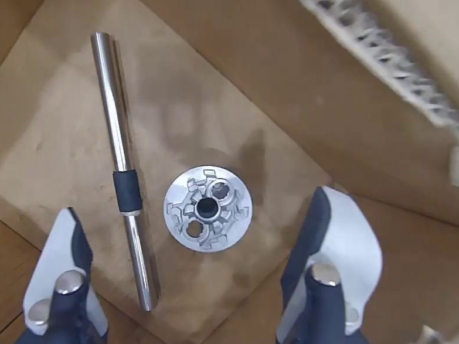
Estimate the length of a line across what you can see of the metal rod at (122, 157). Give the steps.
True span ≈ 23.2 cm
Edges: (100, 32), (150, 311)
Span in pixels = √((150 - 100)² + (311 - 32)²) = 283 px
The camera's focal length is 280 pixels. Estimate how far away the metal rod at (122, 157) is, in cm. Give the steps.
Depth = focal length × true span / span in pixels = 280 × 23.2 / 283 = 23.0 cm
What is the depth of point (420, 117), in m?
0.091
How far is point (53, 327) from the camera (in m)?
0.072
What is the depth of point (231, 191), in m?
0.193
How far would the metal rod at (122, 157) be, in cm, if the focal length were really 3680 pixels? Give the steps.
Depth = focal length × true span / span in pixels = 3680 × 23.2 / 283 = 301.7 cm
